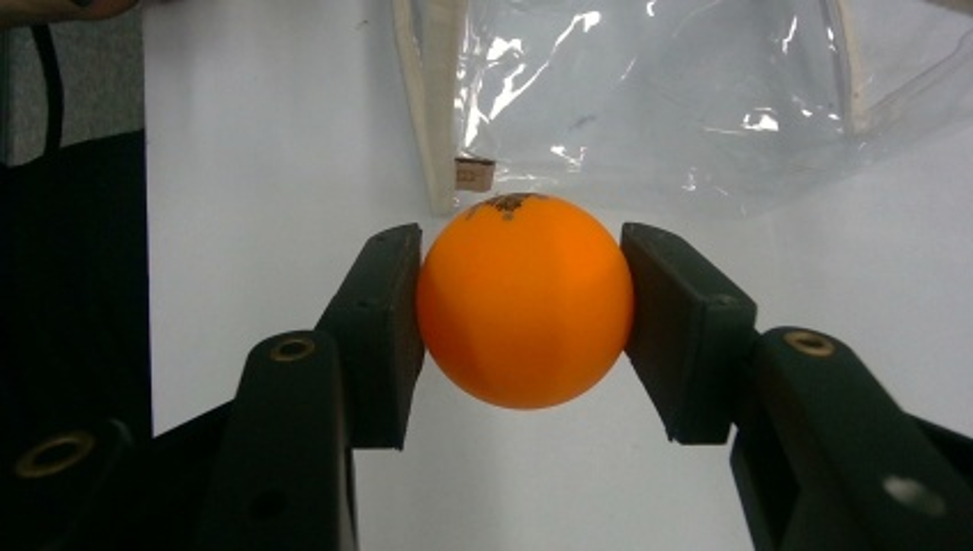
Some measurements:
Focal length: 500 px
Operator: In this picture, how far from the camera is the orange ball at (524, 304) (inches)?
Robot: 3.4 inches.
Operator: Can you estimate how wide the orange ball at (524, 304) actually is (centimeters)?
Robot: 4.1 centimeters.
